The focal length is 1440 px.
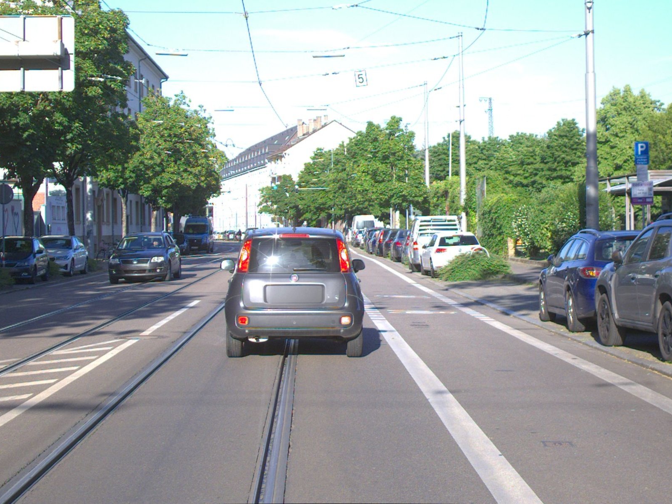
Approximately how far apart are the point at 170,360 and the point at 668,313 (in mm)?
5658

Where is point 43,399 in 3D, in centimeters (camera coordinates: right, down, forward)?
(-260, 130, 1277)

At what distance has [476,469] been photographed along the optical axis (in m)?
9.13

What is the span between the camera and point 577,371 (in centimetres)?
1558

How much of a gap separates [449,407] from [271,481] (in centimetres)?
368

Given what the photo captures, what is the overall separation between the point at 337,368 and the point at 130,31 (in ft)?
121

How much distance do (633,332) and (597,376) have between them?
3.20 meters

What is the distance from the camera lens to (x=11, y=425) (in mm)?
11182

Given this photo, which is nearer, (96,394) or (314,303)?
(96,394)

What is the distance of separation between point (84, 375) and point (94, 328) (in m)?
7.08

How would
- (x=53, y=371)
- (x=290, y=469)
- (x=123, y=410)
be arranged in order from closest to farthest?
1. (x=290, y=469)
2. (x=123, y=410)
3. (x=53, y=371)

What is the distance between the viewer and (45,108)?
169 ft

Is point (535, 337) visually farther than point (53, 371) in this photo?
Yes

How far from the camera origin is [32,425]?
36.8 ft

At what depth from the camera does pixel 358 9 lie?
2566cm

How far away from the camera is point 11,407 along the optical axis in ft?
40.1

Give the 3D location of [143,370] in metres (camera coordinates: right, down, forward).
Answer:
(-2.06, 1.26, 15.38)

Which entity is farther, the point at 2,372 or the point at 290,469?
the point at 2,372

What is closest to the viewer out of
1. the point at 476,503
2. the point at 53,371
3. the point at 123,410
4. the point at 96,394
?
the point at 476,503

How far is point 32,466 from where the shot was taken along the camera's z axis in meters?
9.34

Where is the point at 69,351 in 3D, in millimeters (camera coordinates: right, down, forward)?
(-3316, 1228, 17882)

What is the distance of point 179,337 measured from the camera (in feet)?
65.9

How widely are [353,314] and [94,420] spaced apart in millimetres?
5011
